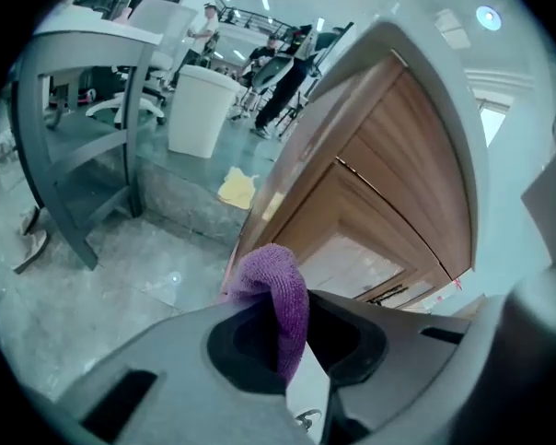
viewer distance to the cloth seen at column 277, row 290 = 2.8 inches
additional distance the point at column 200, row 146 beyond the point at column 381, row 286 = 16.5 inches
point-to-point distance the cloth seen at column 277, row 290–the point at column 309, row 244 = 3.1 inches
